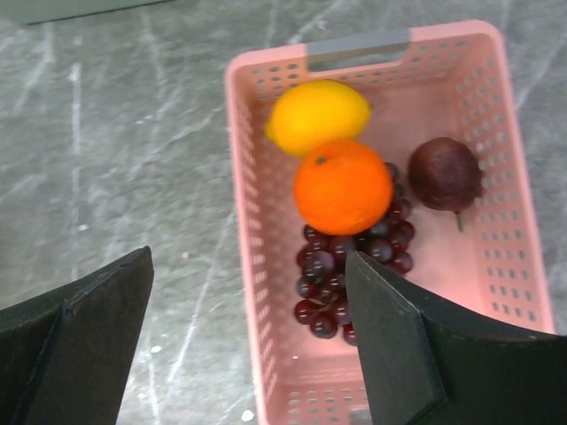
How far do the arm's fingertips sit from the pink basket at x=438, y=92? roughly 30 cm
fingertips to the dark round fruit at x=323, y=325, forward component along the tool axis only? roughly 4 cm
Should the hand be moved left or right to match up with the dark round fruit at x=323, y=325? right
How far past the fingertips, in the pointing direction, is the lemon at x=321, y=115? roughly 18 cm
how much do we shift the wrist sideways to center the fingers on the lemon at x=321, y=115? 5 cm to the right
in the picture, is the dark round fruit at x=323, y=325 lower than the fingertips yes
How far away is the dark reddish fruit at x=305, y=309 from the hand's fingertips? roughly 18 cm
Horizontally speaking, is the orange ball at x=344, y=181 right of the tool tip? yes
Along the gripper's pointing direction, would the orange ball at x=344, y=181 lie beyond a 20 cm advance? no
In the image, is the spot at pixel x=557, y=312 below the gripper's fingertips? yes
